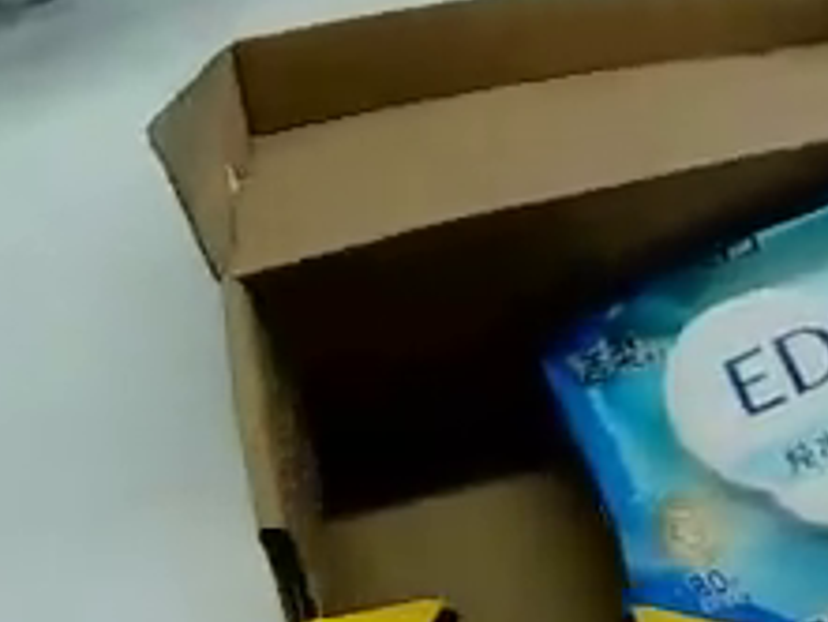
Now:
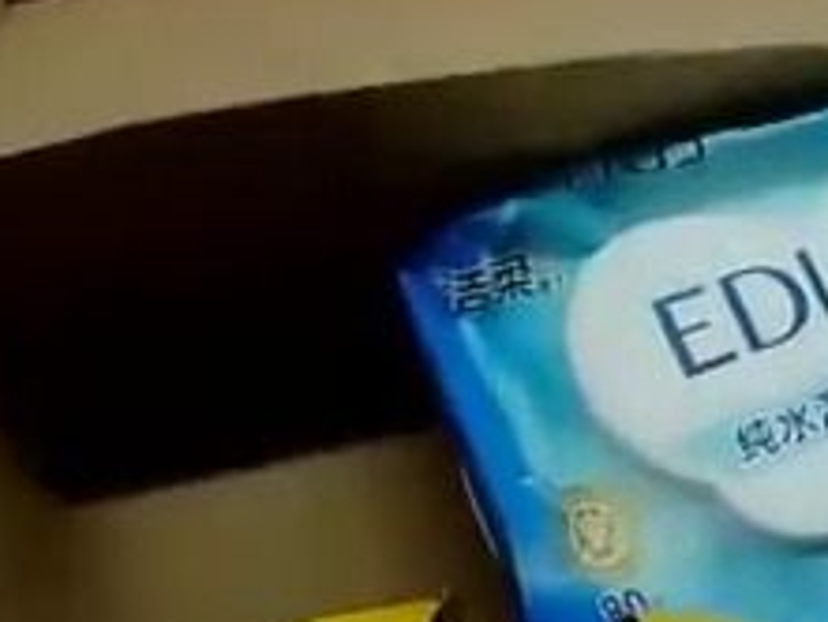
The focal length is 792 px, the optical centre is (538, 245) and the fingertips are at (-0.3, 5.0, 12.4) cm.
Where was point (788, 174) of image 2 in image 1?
out of view
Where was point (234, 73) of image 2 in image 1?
[442, 191]
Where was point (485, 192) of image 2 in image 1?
[599, 297]
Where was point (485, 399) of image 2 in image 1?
[605, 441]
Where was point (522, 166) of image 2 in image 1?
[626, 272]
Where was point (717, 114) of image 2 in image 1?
[777, 205]
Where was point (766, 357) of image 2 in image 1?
[808, 396]
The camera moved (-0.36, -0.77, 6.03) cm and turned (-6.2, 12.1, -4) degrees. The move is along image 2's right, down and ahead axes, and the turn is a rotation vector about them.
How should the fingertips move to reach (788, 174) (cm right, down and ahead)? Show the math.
Same point in image 1: out of view, so can't triangulate
Depth by eye: about 16.5 cm
Right of the camera: about 5.4 cm
Down from the camera: about -1.5 cm
From the fingertips = (right, down, depth) - fingertips = (5.4, -1.5, 16.5) - (-0.3, 5.0, 12.4) = (5.7, -6.5, 4.1) cm
Between the fingers? no
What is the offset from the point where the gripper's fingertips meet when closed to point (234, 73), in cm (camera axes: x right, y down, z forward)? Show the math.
Same point in image 1: (442, 191)
Lens distortion: too large to triangulate
Depth by eye: about 13.0 cm
Right of the camera: about -5.4 cm
Down from the camera: about -3.0 cm
From the fingertips = (right, down, depth) - fingertips = (-5.4, -3.0, 13.0) - (-0.3, 5.0, 12.4) = (-5.1, -8.0, 0.6) cm
Between the fingers? no
